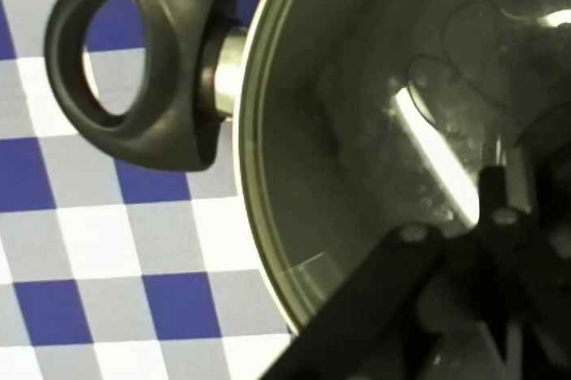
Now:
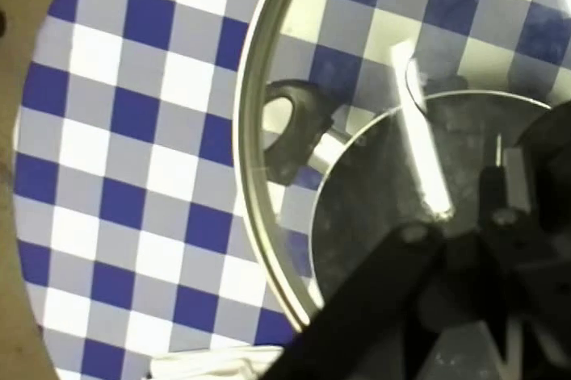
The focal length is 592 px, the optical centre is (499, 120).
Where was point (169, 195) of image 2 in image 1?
[109, 278]
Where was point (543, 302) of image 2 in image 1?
on the gripper
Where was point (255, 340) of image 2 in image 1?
out of view
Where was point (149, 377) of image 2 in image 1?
out of view
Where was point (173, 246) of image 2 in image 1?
[145, 352]
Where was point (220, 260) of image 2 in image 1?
[216, 350]
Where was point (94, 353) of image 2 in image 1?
out of view
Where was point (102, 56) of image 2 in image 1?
out of view
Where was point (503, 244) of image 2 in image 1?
on the gripper
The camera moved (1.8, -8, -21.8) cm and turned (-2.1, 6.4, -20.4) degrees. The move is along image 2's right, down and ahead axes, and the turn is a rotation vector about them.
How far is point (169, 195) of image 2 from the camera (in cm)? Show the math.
In image 1: (109, 278)
Lens distortion: small
Corrected for the turn = (109, 278) rotated by (2.1, -6.4, 20.4) degrees = (-21, 99)
Disparity in x = -21 - 169 = -190 px
Pixels from centre = -21 - 499 = -520 px
Depth = (focal length · move right - pixels from centre · move ahead) / disparity = (592 · 1.8 - (-520) · (-21.8)) / (-190) = (1065.6 - 11336) / (-190) = -10270.4 / (-190) = 54.1 cm
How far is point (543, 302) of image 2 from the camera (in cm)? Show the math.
In image 1: it moves with the camera, so can't triangulate
Depth by eye ≈ 9.3 cm
